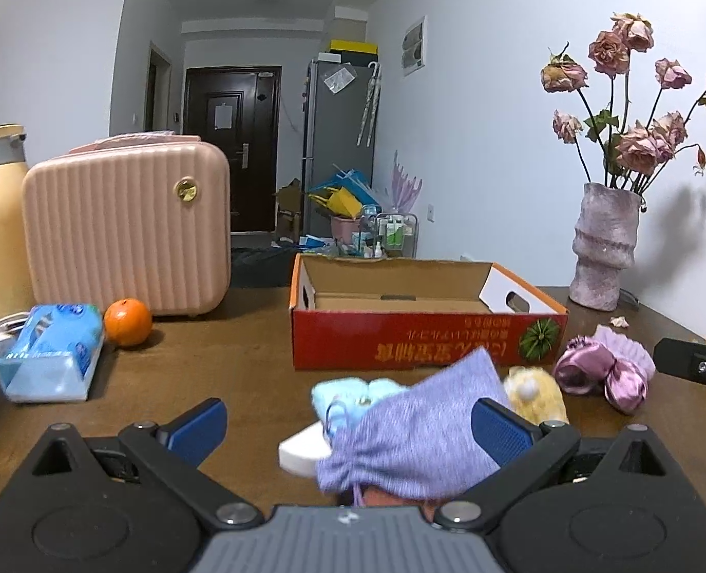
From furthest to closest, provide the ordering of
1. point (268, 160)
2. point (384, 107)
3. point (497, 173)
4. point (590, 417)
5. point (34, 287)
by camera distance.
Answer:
point (268, 160)
point (384, 107)
point (497, 173)
point (34, 287)
point (590, 417)

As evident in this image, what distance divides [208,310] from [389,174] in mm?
2346

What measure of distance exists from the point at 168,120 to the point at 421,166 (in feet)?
9.770

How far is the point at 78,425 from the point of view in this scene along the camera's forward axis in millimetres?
267

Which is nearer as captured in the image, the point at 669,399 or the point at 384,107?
the point at 669,399

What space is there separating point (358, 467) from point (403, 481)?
3.0cm

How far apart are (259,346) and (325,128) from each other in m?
2.776

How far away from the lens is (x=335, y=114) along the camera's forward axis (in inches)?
112.51

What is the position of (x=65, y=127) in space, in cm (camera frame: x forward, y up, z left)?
(195.9, 114.6, 199.8)

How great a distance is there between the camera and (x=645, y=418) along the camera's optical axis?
1.045ft

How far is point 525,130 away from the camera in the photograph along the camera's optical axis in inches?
46.71

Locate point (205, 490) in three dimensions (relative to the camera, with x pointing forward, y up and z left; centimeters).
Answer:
(6.3, -4.0, 2.9)

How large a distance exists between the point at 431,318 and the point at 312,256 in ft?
0.840

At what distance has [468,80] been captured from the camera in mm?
1526

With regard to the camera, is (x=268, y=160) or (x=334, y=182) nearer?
(x=334, y=182)

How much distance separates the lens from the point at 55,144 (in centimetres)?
197.1

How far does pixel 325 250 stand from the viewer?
9.509 feet

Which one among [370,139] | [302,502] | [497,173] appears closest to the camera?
[302,502]

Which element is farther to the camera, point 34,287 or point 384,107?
point 384,107

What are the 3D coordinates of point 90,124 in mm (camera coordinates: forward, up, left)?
(2020, 1147, 1794)

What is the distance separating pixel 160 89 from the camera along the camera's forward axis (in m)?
3.327

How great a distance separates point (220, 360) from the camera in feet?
1.329

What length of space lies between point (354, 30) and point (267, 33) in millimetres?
1372
